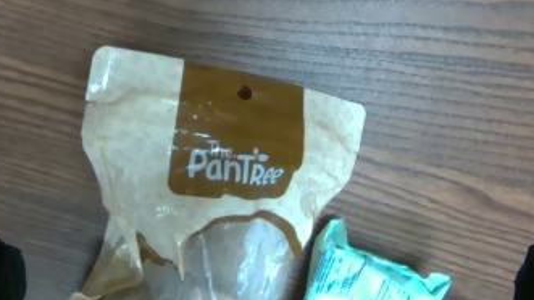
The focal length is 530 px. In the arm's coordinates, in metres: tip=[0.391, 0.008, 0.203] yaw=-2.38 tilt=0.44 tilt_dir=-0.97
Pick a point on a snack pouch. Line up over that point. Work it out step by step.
Snack pouch: at (221, 147)
Where the gripper would land: (238, 145)
Error right in the image ~ -0.008 m
Error up in the image ~ 0.000 m
Image right, in the arm's axes = (cos(yaw), sin(yaw)) = (cos(-2.38), sin(-2.38)) = (-0.724, -0.690)
Image up, in the arm's axes = (-sin(yaw), cos(yaw)) = (0.690, -0.724)
Move = error right * image right + error up * image up = -0.008 * (-0.724, -0.690) + 0.000 * (0.690, -0.724) = (0.006, 0.006) m
New position = tip + move = (0.391, 0.008) + (0.006, 0.006) = (0.397, 0.014) m
Length of the move = sqrt(0.006**2 + 0.006**2) = 0.008 m
Already lined up (within 0.02 m)? 0.008 < 0.02, so yes
